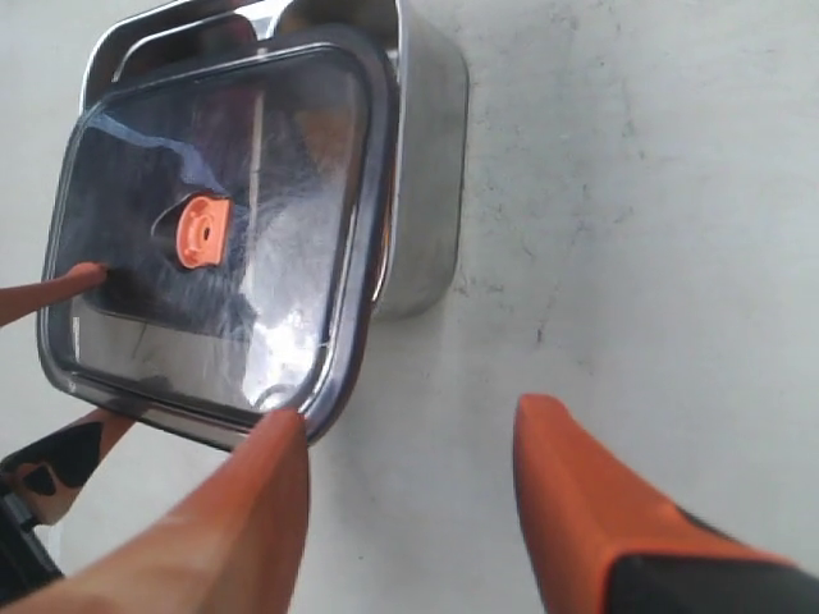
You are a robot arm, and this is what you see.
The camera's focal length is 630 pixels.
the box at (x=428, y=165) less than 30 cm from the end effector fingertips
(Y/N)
Y
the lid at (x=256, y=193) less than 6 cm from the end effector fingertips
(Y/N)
N
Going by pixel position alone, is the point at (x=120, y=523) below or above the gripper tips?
below
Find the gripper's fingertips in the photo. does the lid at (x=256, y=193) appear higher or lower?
higher
